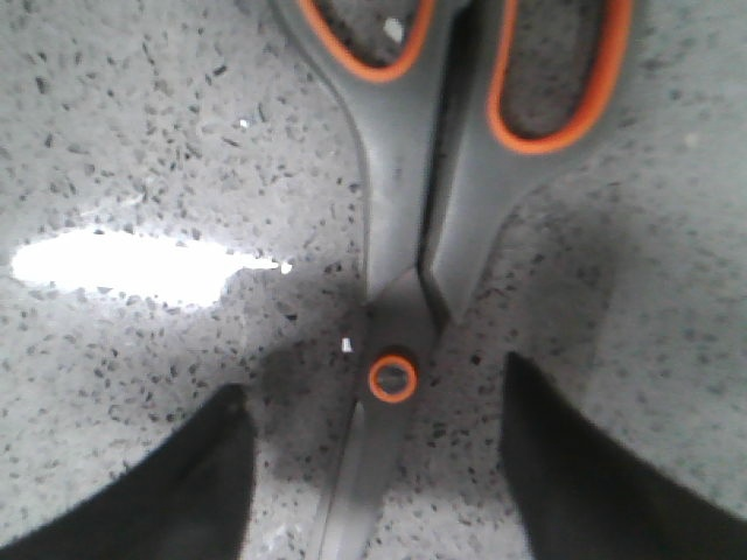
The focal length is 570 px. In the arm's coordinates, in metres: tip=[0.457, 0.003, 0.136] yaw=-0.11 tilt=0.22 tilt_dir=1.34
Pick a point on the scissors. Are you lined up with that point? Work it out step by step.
Scissors: pixel (432, 222)
Spot straight below the gripper: (382, 404)
Error right in the image ≈ 0.012 m
Error up in the image ≈ 0.040 m
Image right, in the arm's axes = (cos(yaw), sin(yaw)) = (cos(-0.11), sin(-0.11)) = (0.994, -0.110)
Image up, in the arm's axes = (-sin(yaw), cos(yaw)) = (0.110, 0.994)
Move = error right × image right + error up × image up = 0.012 × (0.994, -0.110) + 0.040 × (0.110, 0.994) = (0.016, 0.038) m
Target = tip + move = (0.457, 0.003) + (0.016, 0.038) = (0.473, 0.041) m
Distance to move = √(0.016² + 0.038²) = 0.041 m
Lined up (within 0.02 m)? 0.041 ≥ 0.02, so no
